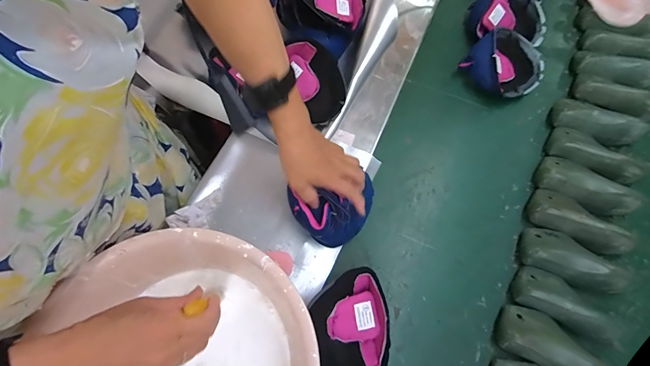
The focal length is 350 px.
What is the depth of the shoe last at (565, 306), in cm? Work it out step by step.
Edges: (513, 278), (621, 331)
Real size ~ 18.2 cm
Size in pixels = sqrt((621 - 513)**2 + (331 - 278)**2) = 120 px
Depth = focal length * real size / size in pixels = 350 * 18.2 / 120 = 53.1 cm
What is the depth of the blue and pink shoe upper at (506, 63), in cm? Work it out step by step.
Edges: (478, 40), (531, 90)
Real size ~ 14.5 cm
Size in pixels = sqrt((531 - 478)**2 + (90 - 40)**2) = 73 px
Depth = focal length * real size / size in pixels = 350 * 14.5 / 73 = 69.5 cm
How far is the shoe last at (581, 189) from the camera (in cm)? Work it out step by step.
Edges: (538, 165), (635, 209)
Real size ~ 18.5 cm
Size in pixels = sqrt((635 - 538)**2 + (209 - 165)**2) = 107 px
Depth = focal length * real size / size in pixels = 350 * 18.5 / 107 = 60.5 cm
